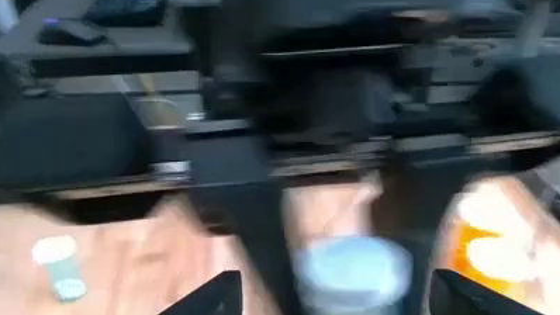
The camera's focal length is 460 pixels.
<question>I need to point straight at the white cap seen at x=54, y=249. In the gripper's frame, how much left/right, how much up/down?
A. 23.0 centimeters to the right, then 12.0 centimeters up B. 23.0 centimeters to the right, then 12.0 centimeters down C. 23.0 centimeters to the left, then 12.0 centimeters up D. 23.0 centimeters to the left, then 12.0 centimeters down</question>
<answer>D</answer>
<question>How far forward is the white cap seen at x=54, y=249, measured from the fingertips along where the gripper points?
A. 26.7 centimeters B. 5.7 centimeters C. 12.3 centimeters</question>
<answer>A</answer>
